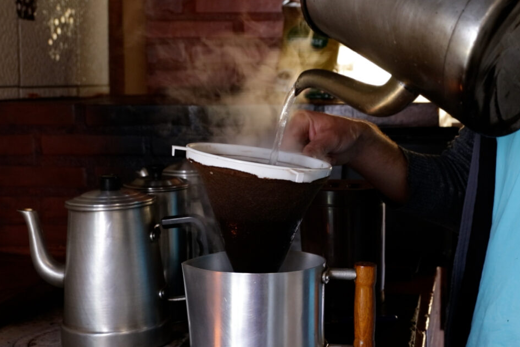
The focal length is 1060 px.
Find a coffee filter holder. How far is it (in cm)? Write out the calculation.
Position in the image: (257, 160)
Edge pixels: (172, 147), (330, 172)
Apparent size = √((330 - 172)² + (172 - 147)²) = 160 px
Physical size ≈ 17.5 cm
Distance = focal length × physical size / apparent size = 1060 × 17.5 / 160 = 115.9 cm
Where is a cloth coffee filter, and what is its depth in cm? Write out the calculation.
Position in the image: (257, 198)
Edge pixels: (229, 144), (285, 257)
Apparent size = √((285 - 229)² + (257 - 144)²) = 126 px
Physical size ≈ 13.7 cm
Distance = focal length × physical size / apparent size = 1060 × 13.7 / 126 = 115.3 cm
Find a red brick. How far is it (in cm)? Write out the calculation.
Position in the image: (91, 144)
Edge pixels: (41, 144), (143, 146)
Apparent size = √((143 - 41)² + (146 - 144)²) = 102 px
Physical size ≈ 19.4 cm
Distance = focal length × physical size / apparent size = 1060 × 19.4 / 102 = 201.6 cm
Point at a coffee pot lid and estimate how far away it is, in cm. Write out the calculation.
Position in the image: (109, 197)
Edge pixels: (65, 202), (154, 197)
Apparent size = √((154 - 65)² + (202 - 197)²) = 89 px
Physical size ≈ 10.6 cm
Distance = focal length × physical size / apparent size = 1060 × 10.6 / 89 = 126.2 cm
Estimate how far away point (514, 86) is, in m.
0.945
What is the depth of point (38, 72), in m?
2.134
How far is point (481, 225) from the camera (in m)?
1.318
